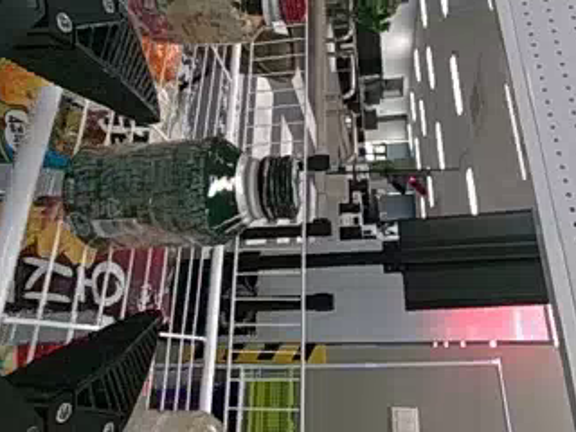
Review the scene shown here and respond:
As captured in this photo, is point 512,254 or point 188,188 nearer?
point 188,188

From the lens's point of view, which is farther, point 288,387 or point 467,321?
point 467,321

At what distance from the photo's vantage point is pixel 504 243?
125.5 centimetres

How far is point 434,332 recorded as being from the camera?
192.9 cm

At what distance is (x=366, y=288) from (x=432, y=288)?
78.8cm

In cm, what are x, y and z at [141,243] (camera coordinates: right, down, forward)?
(-8.6, 1.6, 23.6)

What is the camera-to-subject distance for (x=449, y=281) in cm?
129.8

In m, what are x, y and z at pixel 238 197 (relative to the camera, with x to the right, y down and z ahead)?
(-0.026, -0.010, 0.215)

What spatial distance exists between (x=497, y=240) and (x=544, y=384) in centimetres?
102.1

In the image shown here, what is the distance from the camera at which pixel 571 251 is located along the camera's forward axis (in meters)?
0.359

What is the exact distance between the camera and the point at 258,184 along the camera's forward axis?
21.9 centimetres

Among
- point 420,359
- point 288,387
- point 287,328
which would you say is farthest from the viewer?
point 287,328

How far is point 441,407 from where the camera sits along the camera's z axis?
1727 millimetres

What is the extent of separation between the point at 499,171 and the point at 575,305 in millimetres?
5011

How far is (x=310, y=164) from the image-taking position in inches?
68.98

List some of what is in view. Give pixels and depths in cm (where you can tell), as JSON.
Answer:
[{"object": "white wire rack", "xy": [20, 216]}, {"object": "dark green bottle", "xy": [148, 193], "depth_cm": 21.3}]

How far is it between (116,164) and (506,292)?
135.7 centimetres

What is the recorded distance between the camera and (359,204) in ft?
27.911
